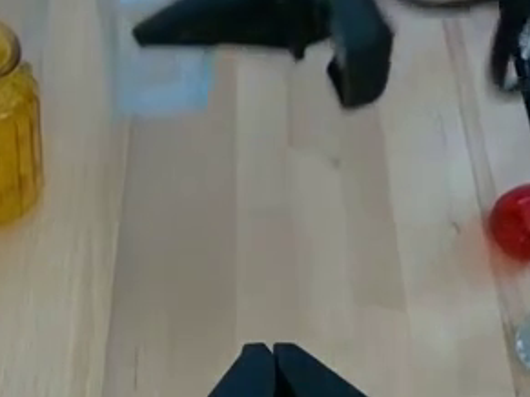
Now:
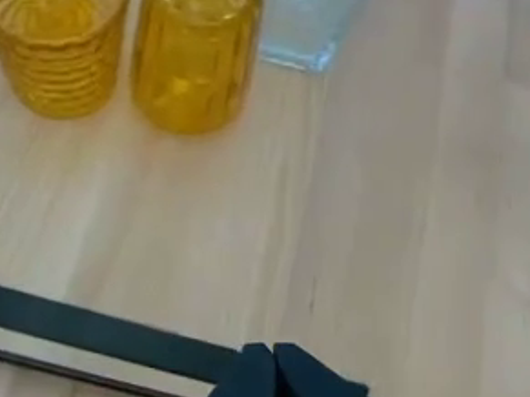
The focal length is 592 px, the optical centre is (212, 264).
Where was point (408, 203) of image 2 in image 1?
[217, 266]
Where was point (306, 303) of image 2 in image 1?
[131, 377]
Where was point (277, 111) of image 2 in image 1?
[77, 195]
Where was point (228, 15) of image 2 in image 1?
[4, 114]
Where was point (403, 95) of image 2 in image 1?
[201, 167]
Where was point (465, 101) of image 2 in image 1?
[257, 167]
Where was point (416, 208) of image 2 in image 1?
[225, 270]
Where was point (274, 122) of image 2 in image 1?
[74, 206]
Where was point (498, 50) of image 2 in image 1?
[280, 120]
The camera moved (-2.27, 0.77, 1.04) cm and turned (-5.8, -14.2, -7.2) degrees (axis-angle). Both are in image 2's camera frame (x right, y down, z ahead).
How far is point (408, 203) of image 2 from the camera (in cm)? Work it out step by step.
Same point in image 1: (217, 266)
Lens distortion: small
With the camera's turn undone = (217, 266) rotated by (5.8, 14.2, 7.2) degrees = (371, 215)
Parallax in x = 371 - 408 = -37 px
Pixels from centre = 371 - 212 = 159 px
Depth = (focal length * move right - pixels from centre * move ahead) / parallax = (592 * (-2.27) - 159 * 1.04) / (-37) = (-1343.84 - 165.36) / (-37) = -1509.2 / (-37) = 40.8 cm
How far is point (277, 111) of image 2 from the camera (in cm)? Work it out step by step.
Same point in image 1: (77, 195)
Lens distortion: small
With the camera's turn undone = (77, 195) rotated by (5.8, 14.2, 7.2) degrees = (238, 128)
Parallax in x = 238 - 277 = -39 px
Pixels from centre = 238 - 212 = 26 px
Depth = (focal length * move right - pixels from centre * move ahead) / parallax = (592 * (-2.27) - 26 * 1.04) / (-39) = (-1343.84 - 27.04) / (-39) = -1370.88 / (-39) = 35.2 cm
